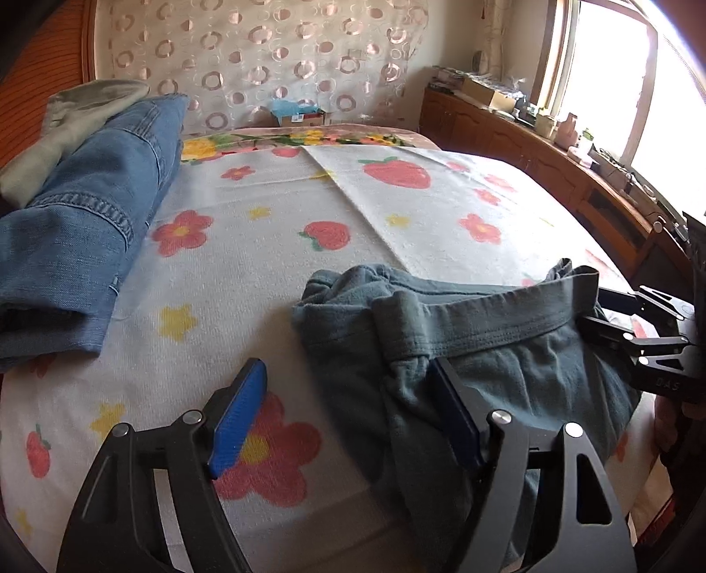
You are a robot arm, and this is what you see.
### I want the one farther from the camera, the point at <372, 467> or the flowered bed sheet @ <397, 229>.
the flowered bed sheet @ <397, 229>

